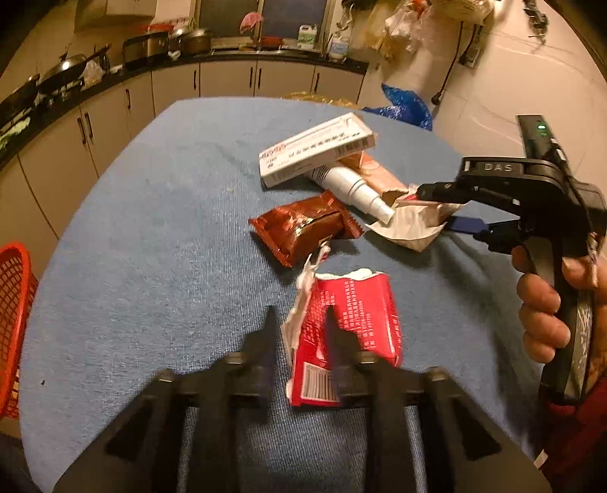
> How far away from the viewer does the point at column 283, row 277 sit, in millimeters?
Estimated at 152 millimeters.
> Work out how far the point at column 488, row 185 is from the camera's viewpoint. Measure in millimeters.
121 millimeters or so.
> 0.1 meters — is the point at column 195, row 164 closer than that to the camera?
no
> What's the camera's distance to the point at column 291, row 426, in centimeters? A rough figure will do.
The depth is 9 centimeters.
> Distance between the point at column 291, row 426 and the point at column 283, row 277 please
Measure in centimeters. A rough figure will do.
I get 9 centimeters.
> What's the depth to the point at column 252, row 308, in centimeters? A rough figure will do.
It's roughly 13 centimeters from the lens.
